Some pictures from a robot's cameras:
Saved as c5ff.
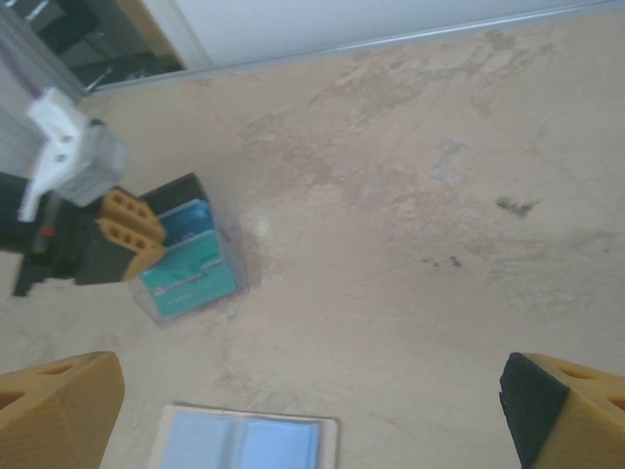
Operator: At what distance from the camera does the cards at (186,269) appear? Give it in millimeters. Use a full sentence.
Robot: The cards at (186,269) have a depth from the camera of 383 millimeters.
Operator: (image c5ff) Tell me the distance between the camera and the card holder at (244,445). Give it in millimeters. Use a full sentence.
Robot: From where the picture was taken, the card holder at (244,445) is about 304 millimeters away.
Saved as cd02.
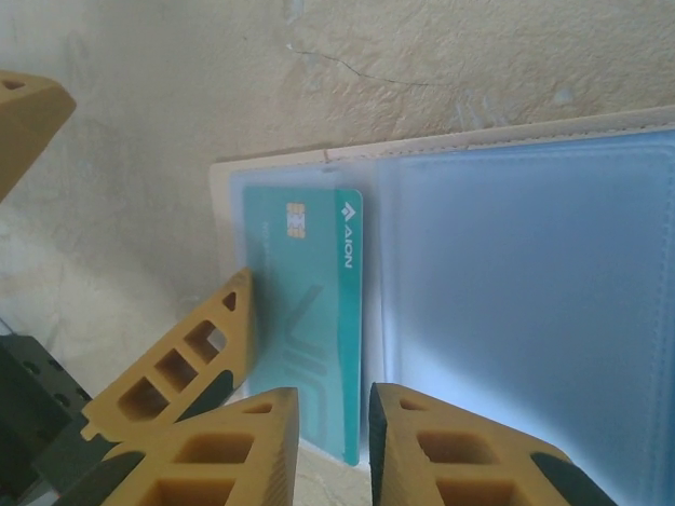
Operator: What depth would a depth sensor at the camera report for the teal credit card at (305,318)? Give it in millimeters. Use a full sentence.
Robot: Relative to the camera, the teal credit card at (305,318) sits at a depth of 140 millimeters.
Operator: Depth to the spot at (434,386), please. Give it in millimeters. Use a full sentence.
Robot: From the lens, the spot at (434,386) is about 119 millimeters away.
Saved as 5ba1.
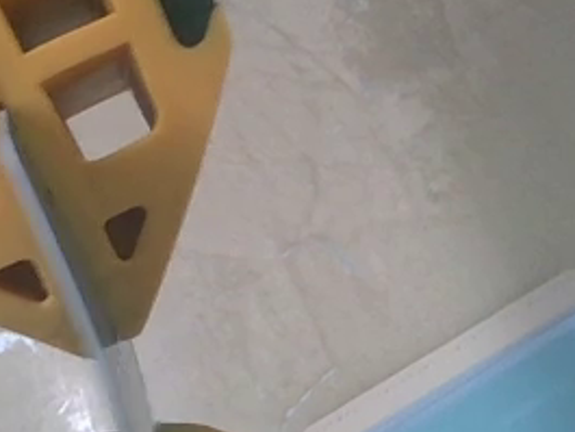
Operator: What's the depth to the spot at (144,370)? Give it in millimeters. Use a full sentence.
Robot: The spot at (144,370) has a depth from the camera of 309 millimeters.
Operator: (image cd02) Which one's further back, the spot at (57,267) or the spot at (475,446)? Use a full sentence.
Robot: Of the spot at (57,267) and the spot at (475,446), the more distant from the viewpoint is the spot at (57,267).
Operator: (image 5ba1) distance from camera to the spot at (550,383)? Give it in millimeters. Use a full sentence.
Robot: Looking through the camera, the spot at (550,383) is about 285 millimeters away.
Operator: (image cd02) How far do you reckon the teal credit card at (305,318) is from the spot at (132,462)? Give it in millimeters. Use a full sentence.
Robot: The estimated distance from the spot at (132,462) to the teal credit card at (305,318) is 81 millimeters.
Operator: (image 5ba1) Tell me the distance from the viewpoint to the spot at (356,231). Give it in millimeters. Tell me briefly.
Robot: The spot at (356,231) is at a depth of 315 millimeters.
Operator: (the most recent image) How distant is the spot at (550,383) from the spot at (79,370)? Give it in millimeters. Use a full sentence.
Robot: The vector from the spot at (79,370) to the spot at (550,383) has a length of 160 millimeters.
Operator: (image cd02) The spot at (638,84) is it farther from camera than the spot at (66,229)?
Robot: No.
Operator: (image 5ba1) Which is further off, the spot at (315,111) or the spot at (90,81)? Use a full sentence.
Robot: Given the spot at (315,111) and the spot at (90,81), the farther one from the lens is the spot at (315,111).
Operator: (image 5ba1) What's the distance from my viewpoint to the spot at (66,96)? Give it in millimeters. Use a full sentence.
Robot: Along the camera's viewing axis, the spot at (66,96) is 93 millimeters out.
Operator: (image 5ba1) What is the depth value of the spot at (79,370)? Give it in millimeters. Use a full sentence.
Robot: In camera coordinates, the spot at (79,370) has a depth of 313 millimeters.
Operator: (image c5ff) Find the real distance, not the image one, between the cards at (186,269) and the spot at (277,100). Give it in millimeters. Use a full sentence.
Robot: The distance separating the cards at (186,269) and the spot at (277,100) is roughly 292 millimeters.
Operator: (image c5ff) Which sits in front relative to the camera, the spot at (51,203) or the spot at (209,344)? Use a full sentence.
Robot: Comparing the spot at (51,203) and the spot at (209,344), the smaller distance from the camera belongs to the spot at (51,203).
